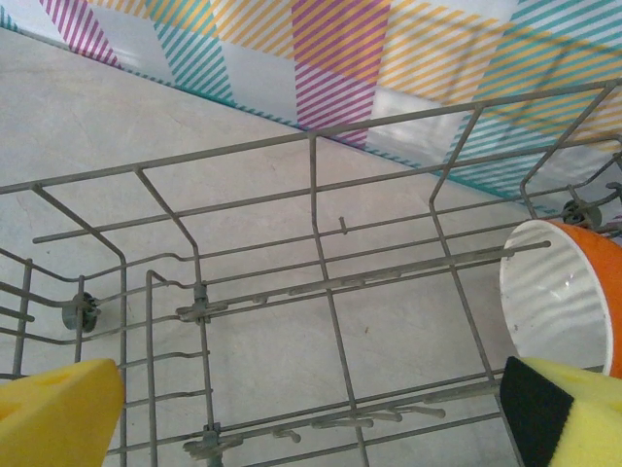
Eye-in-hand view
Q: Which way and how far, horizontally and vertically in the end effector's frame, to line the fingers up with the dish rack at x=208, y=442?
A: Left by 2.9 in and down by 7.4 in
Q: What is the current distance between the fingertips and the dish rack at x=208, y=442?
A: Approx. 9.1 in
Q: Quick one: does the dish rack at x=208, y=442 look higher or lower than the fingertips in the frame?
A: Lower
